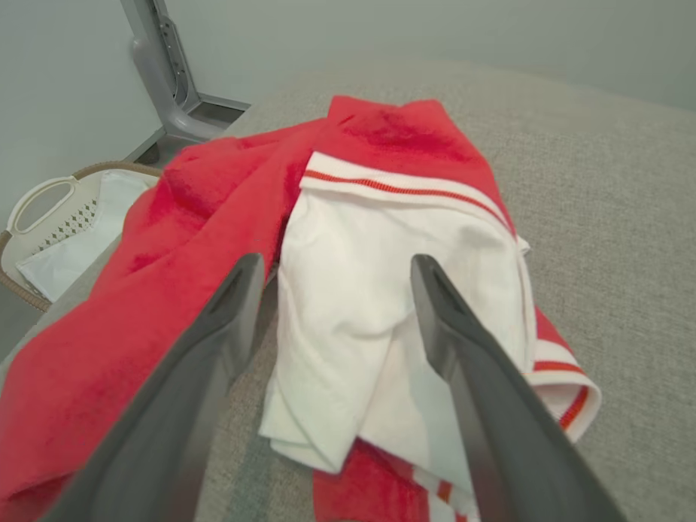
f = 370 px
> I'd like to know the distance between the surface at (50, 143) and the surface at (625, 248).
Roughly 674 millimeters
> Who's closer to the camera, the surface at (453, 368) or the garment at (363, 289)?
The surface at (453, 368)
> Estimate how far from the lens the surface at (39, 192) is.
Roughly 497 millimeters
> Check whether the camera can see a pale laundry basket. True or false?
True
